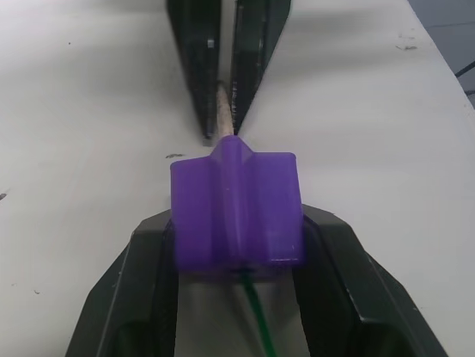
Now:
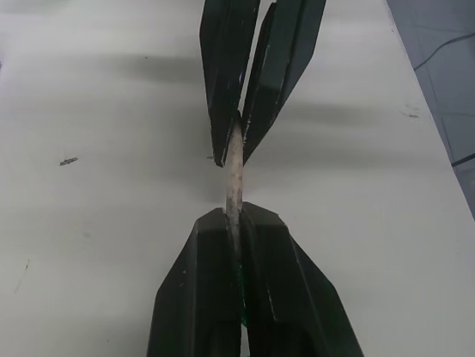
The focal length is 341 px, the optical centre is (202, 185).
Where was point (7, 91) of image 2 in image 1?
out of view
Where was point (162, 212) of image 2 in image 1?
[123, 241]
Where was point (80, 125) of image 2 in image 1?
[3, 148]
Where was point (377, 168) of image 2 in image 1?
[380, 124]
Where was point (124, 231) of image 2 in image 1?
[80, 278]
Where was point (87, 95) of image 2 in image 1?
[6, 107]
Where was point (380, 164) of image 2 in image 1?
[382, 119]
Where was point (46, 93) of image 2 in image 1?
out of view
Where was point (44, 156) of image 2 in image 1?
out of view
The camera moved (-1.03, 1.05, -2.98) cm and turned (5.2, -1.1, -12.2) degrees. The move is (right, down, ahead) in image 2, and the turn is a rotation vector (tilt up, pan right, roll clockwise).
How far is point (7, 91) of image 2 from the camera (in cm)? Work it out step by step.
Match in image 1: out of view, so can't triangulate
Depth ≈ 16.6 cm
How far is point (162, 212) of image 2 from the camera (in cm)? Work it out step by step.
Match in image 1: (123, 241)
Lens distortion: small
With the camera's turn undone = (123, 241) rotated by (-5.2, 1.1, 12.2) degrees = (115, 255)
Shift in x = 115 − 162 = -47 px
Pixels from centre = 115 − 202 = -87 px
Depth = (focal length × move right − pixels from centre × move ahead) / shift = (341 × (-1.03) − (-87) × (-2.98)) / (-47) = (-351.23 − 259.26) / (-47) = -610.49 / (-47) = 13.0 cm
